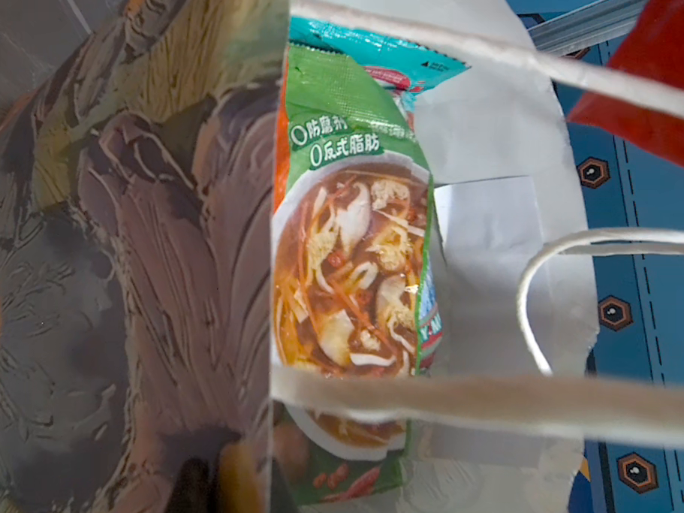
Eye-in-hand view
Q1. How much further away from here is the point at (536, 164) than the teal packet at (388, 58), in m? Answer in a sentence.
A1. That's about 0.03 m.

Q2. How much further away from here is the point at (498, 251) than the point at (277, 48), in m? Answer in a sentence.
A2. That's about 0.15 m.

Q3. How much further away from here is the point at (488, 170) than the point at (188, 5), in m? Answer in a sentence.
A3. That's about 0.13 m.

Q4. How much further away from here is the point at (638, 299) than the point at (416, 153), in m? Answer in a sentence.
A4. That's about 0.63 m.

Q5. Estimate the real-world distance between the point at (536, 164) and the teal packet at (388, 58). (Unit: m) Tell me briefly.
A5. Approximately 0.07 m.

